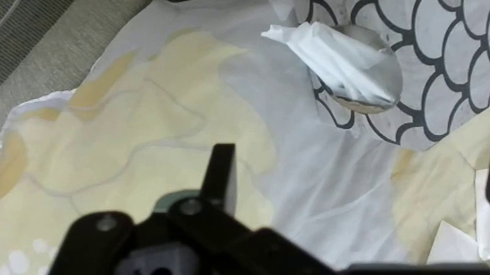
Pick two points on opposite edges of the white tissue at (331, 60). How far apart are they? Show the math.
Physical size ≈ 9.7 cm
Edge pixels: (263, 34), (386, 81)
Apparent size = √((386 − 263)² + (81 − 34)²) = 132 px
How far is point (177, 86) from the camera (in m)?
0.386
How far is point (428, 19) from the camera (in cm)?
29.7
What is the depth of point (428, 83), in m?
0.308
